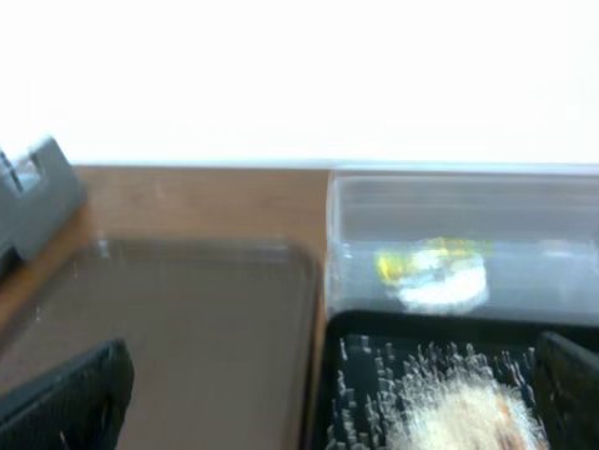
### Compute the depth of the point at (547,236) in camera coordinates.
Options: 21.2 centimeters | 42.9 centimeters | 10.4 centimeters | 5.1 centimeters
42.9 centimeters

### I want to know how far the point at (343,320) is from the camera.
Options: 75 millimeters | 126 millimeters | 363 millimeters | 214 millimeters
363 millimeters

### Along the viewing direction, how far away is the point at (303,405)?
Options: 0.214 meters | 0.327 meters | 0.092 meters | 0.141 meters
0.327 meters

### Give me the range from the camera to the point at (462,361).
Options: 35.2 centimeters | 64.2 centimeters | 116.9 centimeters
35.2 centimeters

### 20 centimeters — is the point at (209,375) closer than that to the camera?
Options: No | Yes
No

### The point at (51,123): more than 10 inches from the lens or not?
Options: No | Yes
Yes

